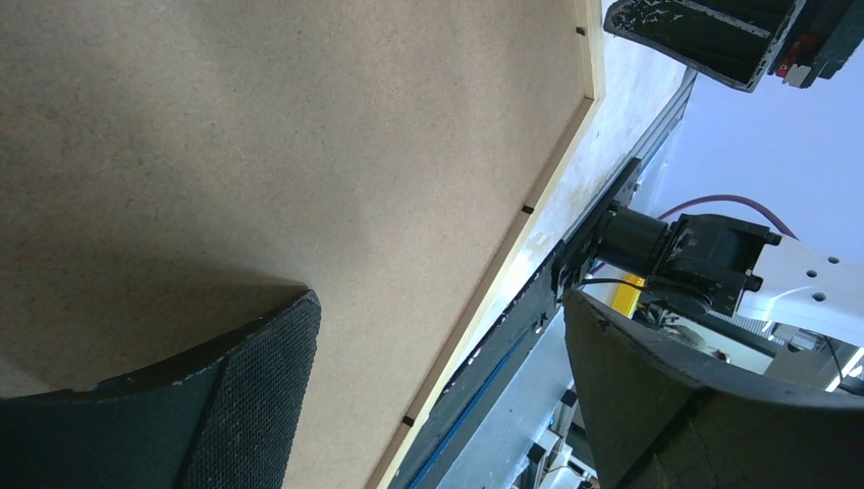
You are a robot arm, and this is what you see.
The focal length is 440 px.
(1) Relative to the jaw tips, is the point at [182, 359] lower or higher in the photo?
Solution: The point at [182, 359] is lower in the photo.
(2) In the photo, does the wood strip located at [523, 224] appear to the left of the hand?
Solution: no
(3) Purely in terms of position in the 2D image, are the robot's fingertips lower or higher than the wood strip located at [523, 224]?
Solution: The robot's fingertips are lower in the 2D image.
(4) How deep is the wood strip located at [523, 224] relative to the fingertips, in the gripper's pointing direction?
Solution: Only counting the approach direction, the wood strip located at [523, 224] is forward of the fingertip plane by 102 millimeters.
